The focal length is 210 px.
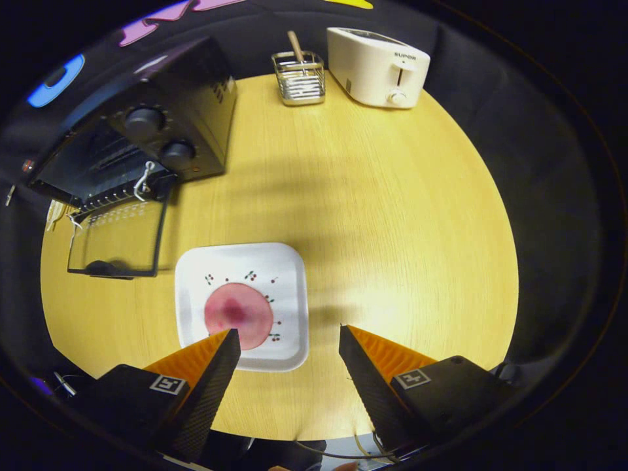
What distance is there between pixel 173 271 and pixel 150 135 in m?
0.197

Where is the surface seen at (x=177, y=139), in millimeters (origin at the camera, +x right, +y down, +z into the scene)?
(-144, -122, 170)

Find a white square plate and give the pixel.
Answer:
(283, 274)

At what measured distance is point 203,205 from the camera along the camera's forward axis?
0.832 feet

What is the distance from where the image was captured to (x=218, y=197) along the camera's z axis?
25.6 centimetres

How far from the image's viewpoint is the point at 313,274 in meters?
0.224

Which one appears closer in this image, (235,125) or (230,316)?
(230,316)

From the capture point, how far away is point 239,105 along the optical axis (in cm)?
31.8

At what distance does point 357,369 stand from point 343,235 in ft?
0.537

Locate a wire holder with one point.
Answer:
(301, 78)

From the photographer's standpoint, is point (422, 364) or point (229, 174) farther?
point (229, 174)

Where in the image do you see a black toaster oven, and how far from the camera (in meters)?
(152,140), 0.152 meters

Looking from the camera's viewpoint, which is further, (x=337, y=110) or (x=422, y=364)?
(x=337, y=110)

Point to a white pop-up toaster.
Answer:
(379, 65)

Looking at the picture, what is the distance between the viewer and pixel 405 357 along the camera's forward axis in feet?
0.303

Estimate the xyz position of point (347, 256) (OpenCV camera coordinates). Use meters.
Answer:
(0.037, 0.026, 0.229)

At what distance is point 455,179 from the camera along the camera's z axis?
0.255 metres

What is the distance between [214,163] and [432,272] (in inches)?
12.14

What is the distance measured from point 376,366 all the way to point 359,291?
129 millimetres

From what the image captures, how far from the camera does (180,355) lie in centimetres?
8.4

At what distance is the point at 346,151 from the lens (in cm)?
27.0
